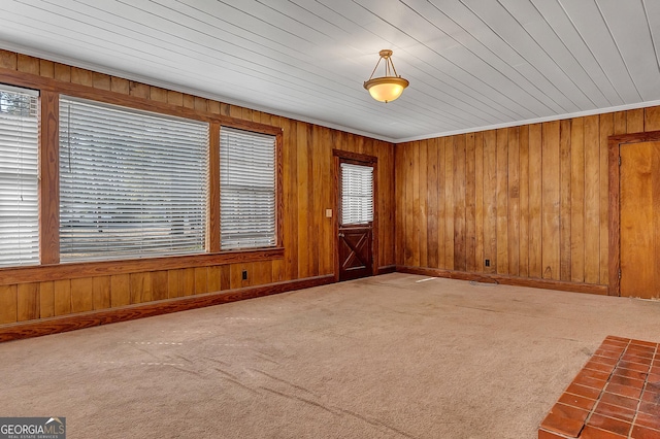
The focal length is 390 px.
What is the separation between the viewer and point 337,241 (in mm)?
6488

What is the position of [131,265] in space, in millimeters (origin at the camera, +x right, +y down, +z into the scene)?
(-2115, 489, 4133)

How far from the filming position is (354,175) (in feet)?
22.5

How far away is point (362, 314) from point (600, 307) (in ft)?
9.47

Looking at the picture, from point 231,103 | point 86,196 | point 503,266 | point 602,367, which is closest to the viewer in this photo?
point 602,367

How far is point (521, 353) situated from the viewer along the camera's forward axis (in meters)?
3.02

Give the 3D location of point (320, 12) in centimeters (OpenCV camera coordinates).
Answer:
(-7, -151, 283)

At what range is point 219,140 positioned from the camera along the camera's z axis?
4.95m

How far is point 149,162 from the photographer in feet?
14.1

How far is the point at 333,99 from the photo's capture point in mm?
4988

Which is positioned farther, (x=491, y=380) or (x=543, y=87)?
(x=543, y=87)

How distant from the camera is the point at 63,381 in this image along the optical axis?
2.53m

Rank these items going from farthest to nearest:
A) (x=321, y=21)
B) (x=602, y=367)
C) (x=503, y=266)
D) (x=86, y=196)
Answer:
(x=503, y=266), (x=86, y=196), (x=321, y=21), (x=602, y=367)

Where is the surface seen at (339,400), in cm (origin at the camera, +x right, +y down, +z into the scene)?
(6, 105, 226)

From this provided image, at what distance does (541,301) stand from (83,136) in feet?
18.4

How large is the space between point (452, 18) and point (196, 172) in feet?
10.7

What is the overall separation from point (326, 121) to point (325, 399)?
469 centimetres

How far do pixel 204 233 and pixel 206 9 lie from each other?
8.96 ft

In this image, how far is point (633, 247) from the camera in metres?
5.18

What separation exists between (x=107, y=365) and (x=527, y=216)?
5.81 metres

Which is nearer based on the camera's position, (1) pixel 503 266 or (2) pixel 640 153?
(2) pixel 640 153

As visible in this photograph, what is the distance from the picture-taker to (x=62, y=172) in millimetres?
3721

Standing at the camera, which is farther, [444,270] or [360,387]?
[444,270]
